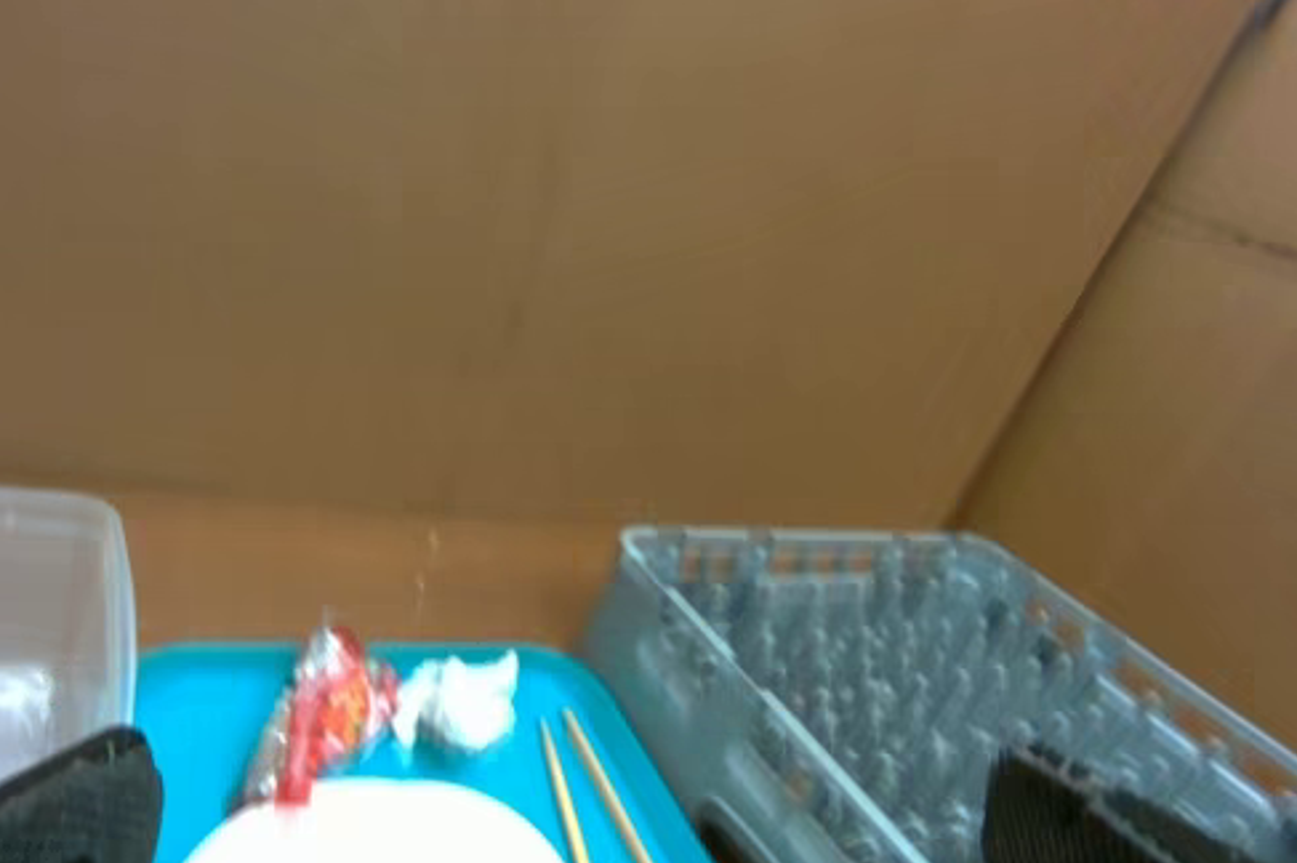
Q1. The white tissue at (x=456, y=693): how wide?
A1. 6 centimetres

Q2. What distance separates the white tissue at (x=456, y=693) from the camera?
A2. 48 centimetres

